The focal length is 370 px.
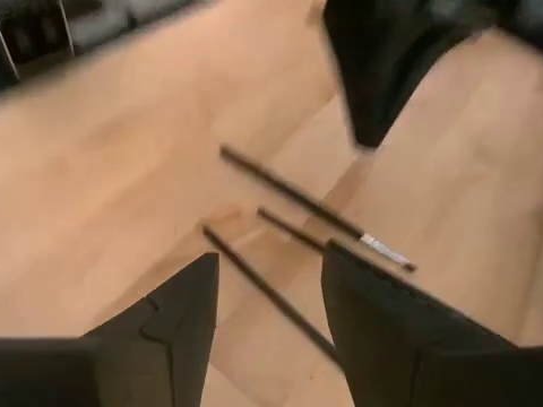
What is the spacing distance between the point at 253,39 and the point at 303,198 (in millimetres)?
170

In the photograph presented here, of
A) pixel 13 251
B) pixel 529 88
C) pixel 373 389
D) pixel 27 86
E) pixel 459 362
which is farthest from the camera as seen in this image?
pixel 529 88

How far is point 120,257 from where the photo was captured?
0.186 meters

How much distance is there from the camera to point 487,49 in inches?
16.54

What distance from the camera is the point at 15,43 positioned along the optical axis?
8.00 inches

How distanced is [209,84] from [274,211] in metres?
0.119

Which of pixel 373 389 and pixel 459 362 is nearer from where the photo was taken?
pixel 459 362

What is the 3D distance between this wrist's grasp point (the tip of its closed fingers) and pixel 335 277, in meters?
0.019

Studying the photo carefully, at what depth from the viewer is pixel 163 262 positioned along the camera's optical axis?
7.49 inches

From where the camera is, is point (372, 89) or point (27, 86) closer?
point (372, 89)

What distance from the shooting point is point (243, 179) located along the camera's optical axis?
23.5 cm

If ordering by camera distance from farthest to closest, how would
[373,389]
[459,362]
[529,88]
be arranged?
[529,88] → [373,389] → [459,362]

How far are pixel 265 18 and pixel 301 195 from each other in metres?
0.202

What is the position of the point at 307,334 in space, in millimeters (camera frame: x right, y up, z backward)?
(18, -67, -190)

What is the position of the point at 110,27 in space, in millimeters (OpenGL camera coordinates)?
(-126, 138, -278)

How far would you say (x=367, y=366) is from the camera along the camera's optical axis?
80 millimetres

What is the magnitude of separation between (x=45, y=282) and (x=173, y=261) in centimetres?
6.2

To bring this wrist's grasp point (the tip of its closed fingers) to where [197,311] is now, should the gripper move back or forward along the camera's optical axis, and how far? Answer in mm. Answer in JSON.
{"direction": "back", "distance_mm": 36}

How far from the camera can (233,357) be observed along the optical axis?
174 mm

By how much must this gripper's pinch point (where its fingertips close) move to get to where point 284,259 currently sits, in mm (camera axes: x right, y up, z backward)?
(5, -13, -101)

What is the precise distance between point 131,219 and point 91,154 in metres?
0.053

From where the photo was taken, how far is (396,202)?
258 millimetres

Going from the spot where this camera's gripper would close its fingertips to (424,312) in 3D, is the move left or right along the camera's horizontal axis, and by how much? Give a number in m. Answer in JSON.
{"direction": "right", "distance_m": 0.027}

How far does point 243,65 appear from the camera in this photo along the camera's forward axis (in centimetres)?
30.0

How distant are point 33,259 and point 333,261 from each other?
0.153 meters

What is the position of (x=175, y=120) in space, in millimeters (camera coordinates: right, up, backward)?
(-66, 57, -248)

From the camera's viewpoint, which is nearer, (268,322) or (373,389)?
(373,389)
